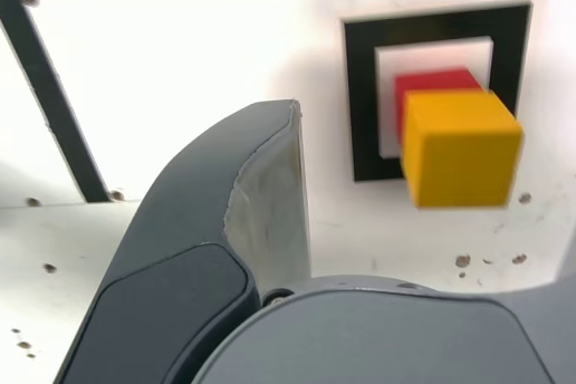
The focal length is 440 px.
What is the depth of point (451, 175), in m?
0.189
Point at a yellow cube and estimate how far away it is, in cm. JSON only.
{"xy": [459, 147], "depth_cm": 18.2}
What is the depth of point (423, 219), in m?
0.299
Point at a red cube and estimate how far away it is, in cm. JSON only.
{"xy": [433, 83], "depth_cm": 23.5}
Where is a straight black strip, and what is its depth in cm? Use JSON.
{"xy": [44, 88], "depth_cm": 26.3}
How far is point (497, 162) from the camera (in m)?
0.184
